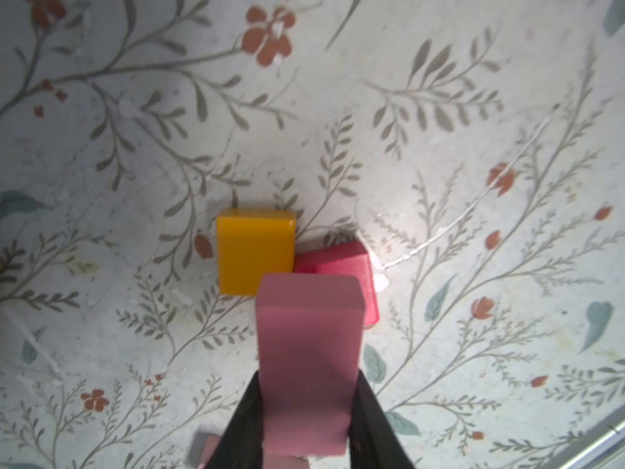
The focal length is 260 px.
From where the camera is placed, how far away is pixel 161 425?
141 millimetres

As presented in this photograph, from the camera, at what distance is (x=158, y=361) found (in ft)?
0.42

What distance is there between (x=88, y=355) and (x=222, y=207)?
3.90 inches

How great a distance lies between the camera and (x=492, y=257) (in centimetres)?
12.0

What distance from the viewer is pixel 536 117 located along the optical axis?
0.10 meters

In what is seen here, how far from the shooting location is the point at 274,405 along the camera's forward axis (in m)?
0.08

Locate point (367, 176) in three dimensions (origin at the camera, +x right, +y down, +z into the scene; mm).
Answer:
(22, -22, 107)

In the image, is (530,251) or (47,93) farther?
(530,251)

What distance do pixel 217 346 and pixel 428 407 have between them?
0.12 m

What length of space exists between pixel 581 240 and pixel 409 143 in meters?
0.09

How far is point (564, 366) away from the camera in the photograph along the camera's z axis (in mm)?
140

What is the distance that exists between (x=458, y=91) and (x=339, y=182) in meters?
0.05

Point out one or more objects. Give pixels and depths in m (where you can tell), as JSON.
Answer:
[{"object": "pink slab", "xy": [308, 324]}, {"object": "red cube", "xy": [340, 260], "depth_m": 0.101}, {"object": "orange cube", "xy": [255, 251], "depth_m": 0.099}, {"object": "mat", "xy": [499, 102], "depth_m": 0.102}]

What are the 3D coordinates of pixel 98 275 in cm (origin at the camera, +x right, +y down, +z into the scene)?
(-9.5, 1.7, 11.5)

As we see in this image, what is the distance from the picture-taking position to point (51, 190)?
4.08 inches

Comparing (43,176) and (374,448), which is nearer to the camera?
(374,448)

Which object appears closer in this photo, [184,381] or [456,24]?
[456,24]

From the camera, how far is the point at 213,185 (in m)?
0.11
